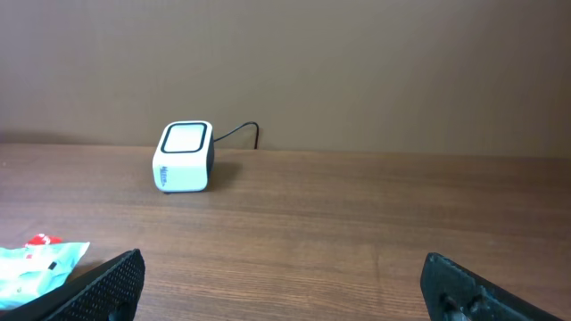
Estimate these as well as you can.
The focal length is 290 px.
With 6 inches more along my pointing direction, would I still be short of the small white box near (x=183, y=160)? yes
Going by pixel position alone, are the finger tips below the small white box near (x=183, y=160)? yes
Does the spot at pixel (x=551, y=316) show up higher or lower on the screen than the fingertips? lower
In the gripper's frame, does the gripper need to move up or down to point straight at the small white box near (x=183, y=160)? down
